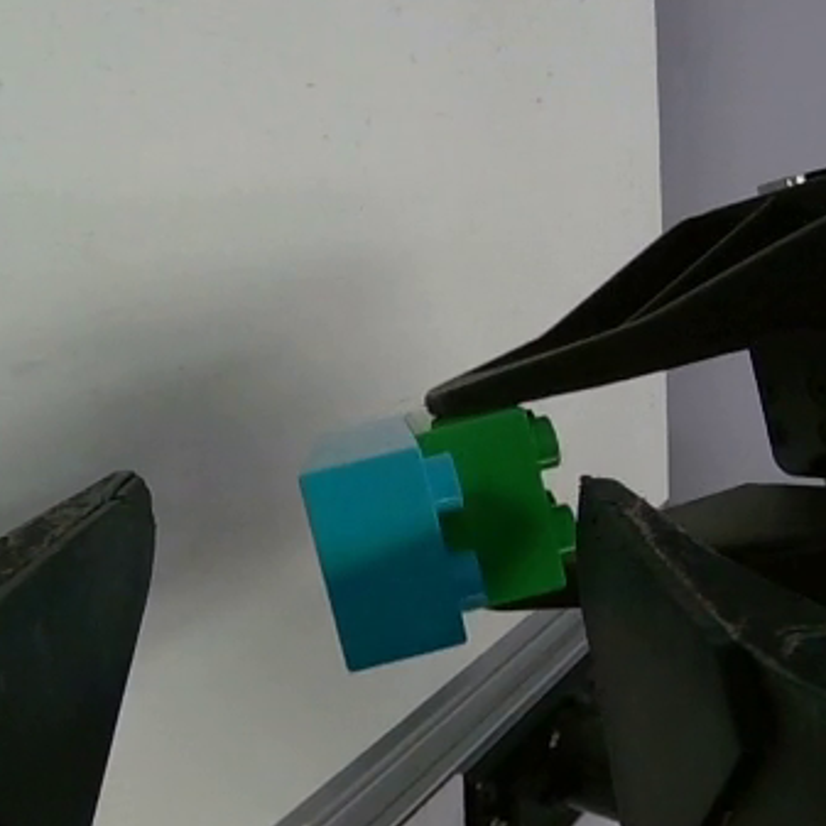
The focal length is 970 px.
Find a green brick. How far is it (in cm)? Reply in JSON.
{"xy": [520, 533], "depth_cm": 16.5}
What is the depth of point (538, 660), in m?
0.59
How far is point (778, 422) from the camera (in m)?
0.21
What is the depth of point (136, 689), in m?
0.33
